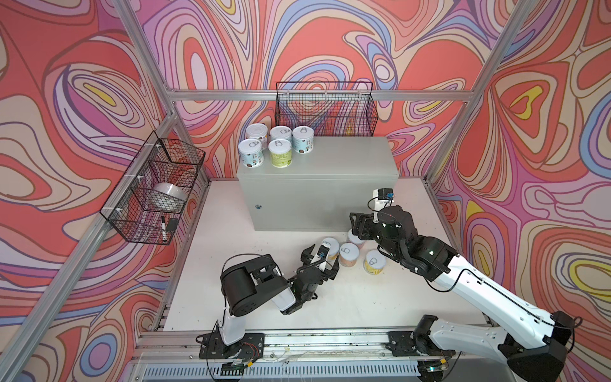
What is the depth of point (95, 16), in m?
0.623
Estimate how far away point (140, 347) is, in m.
0.759
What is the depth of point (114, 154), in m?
0.675
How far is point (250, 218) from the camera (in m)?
0.959
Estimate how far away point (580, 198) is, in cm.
57.1
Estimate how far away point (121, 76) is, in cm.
71.0
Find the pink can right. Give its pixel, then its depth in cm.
(352, 238), 95.0 cm
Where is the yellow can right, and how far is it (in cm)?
(374, 263), 87.9 cm
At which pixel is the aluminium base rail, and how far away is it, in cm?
(199, 355), 72.6 cm
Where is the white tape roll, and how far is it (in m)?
(165, 195), 0.707 m
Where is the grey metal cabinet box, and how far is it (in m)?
(345, 168), 0.785 m
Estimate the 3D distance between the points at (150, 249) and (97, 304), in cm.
24.3
